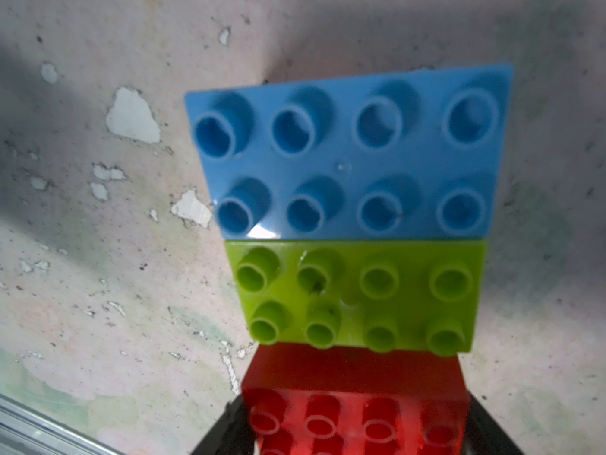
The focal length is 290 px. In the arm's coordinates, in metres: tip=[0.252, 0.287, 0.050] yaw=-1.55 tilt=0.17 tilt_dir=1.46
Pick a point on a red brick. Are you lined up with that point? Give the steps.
Red brick: pixel (357, 422)
Spot straight below the gripper: (348, 403)
Gap right in the picture ≈ 0.004 m
Gap up in the picture ≈ 0.007 m, after correcting for the viewing angle (in raw pixels, the point is below the landing spot)
Picture right, in the arm's axes = (cos(yaw), sin(yaw)) = (cos(-1.55), sin(-1.55)) = (0.021, -1.000)
Picture up, in the arm's axes = (-sin(yaw), cos(yaw)) = (1.000, 0.021)
Move = gap right × picture right + gap up × picture up = 0.004 × (0.021, -1.000) + 0.007 × (1.000, 0.021) = (0.007, -0.004) m
New position = tip + move = (0.252, 0.287) + (0.007, -0.004) = (0.259, 0.283) m
Distance to move = √(0.007² + (-0.004)²) = 0.008 m
Lined up (within 0.02 m)? 0.008 < 0.02, so yes
